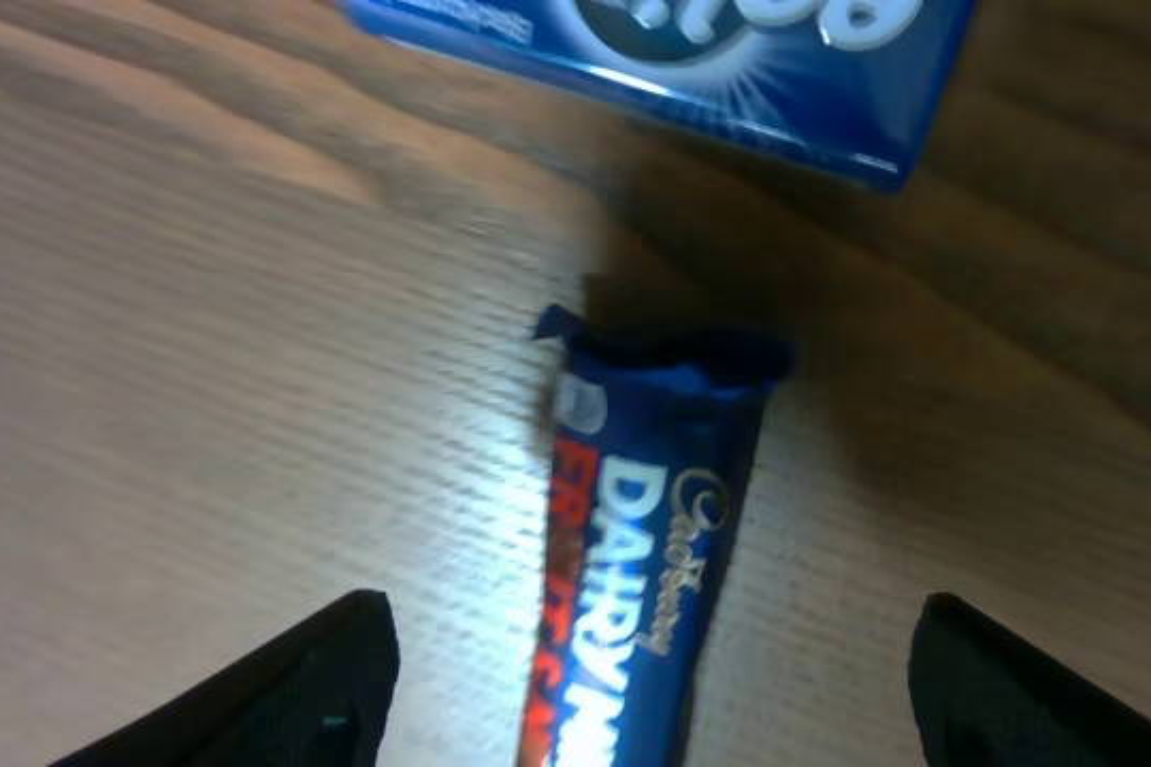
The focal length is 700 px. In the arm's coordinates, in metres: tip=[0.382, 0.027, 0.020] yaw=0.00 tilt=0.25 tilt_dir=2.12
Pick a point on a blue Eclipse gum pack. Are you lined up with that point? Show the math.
Blue Eclipse gum pack: at (804, 77)
Going straight down, the gripper lands at: (652, 582)
Error right in the picture ≈ 0.019 m
Error up in the picture ≈ 0.072 m
Picture right, in the arm's axes = (cos(yaw), sin(yaw)) = (cos(0.00), sin(0.00)) = (1.000, 0.000)
Picture up, in the arm's axes = (-sin(yaw), cos(yaw)) = (0.000, 1.000)
Move = error right × picture right + error up × picture up = 0.019 × (1.000, 0.000) + 0.072 × (0.000, 1.000) = (0.019, 0.072) m
New position = tip + move = (0.382, 0.027) + (0.019, 0.072) = (0.401, 0.099) m
Distance to move = √(0.019² + 0.072²) = 0.074 m
Lined up (within 0.02 m)? 0.074 ≥ 0.02, so no
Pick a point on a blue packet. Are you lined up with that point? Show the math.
Blue packet: at (657, 401)
Going straight down, the gripper lands at: (652, 582)
Error right in the picture ≈ 0.000 m
Error up in the picture ≈ 0.029 m
Picture right, in the arm's axes = (cos(yaw), sin(yaw)) = (cos(0.00), sin(0.00)) = (1.000, 0.000)
Picture up, in the arm's axes = (-sin(yaw), cos(yaw)) = (0.000, 1.000)
Move = error right × picture right + error up × picture up = 0.000 × (1.000, 0.000) + 0.029 × (0.000, 1.000) = (0.000, 0.029) m
New position = tip + move = (0.382, 0.027) + (0.000, 0.029) = (0.382, 0.056) m
Distance to move = √(0.000² + 0.029²) = 0.029 m
Lined up (within 0.02 m)? 0.029 ≥ 0.02, so no
